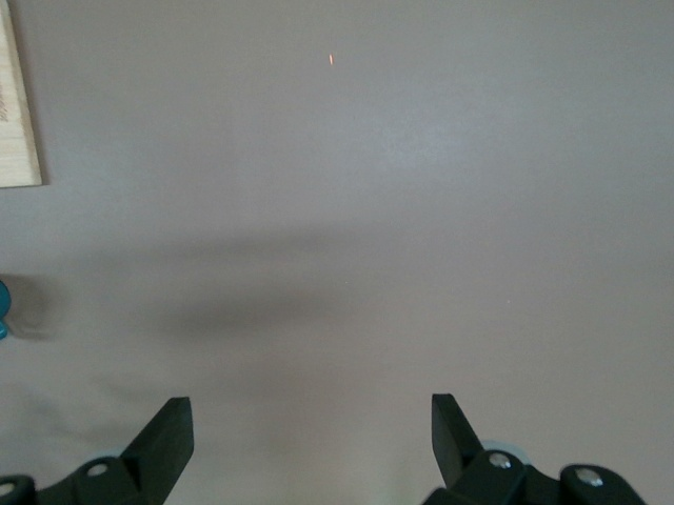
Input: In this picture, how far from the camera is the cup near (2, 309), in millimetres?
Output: 587 millimetres
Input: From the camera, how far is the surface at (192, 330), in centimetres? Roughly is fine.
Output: 60 centimetres
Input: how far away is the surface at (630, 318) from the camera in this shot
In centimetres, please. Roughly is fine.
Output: 58 centimetres
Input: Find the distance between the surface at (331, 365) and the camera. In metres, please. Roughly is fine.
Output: 0.60 metres
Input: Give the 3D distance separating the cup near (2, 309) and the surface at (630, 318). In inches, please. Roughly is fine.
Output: 36 inches
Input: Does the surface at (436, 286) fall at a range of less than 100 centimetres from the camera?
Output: Yes
